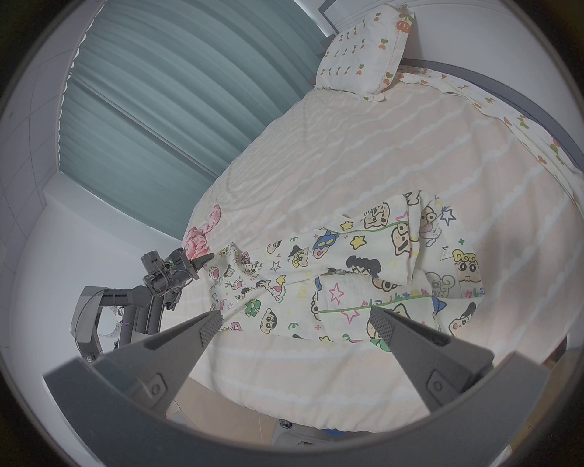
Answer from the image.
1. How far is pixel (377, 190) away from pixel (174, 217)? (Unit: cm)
259.3 centimetres.
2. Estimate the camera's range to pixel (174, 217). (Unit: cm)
201.1 centimetres.
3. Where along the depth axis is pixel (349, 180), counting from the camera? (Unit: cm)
30.8 centimetres.
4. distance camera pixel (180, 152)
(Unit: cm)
130.5 centimetres.
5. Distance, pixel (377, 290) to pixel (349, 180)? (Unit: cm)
22.8 centimetres.
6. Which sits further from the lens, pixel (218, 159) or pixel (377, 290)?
Pixel (218, 159).
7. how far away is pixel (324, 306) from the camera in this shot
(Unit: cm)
20.5 centimetres.
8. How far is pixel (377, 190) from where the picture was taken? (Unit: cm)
25.7 centimetres.
